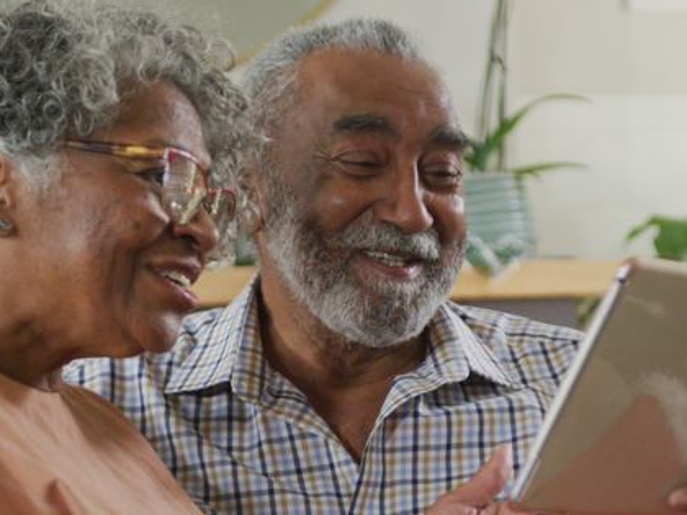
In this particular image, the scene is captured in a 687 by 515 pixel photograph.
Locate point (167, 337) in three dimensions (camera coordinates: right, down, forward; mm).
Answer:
(-136, 63, 1398)

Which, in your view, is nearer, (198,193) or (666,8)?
(198,193)

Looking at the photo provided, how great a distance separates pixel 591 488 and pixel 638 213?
8.20ft

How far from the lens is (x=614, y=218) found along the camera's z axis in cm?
379

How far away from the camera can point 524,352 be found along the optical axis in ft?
6.15

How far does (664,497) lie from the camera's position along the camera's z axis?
1379mm

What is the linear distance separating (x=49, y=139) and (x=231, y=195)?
196mm

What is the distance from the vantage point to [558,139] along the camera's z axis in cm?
377

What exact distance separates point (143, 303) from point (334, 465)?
1.40 feet

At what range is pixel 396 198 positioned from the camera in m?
1.84

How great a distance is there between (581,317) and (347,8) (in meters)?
0.83

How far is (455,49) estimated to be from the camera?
374 centimetres

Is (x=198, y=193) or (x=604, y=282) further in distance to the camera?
(x=604, y=282)

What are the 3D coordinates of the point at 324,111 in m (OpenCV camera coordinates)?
(-0.02, -0.15, 1.87)

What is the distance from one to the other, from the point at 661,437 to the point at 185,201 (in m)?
0.41

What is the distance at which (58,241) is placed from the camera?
134cm

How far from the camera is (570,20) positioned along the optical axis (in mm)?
3774

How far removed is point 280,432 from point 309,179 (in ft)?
0.90

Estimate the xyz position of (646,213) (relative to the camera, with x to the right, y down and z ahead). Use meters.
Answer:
(0.66, -0.10, 3.81)

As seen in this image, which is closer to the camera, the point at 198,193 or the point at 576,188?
the point at 198,193

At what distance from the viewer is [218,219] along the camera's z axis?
1.46 meters
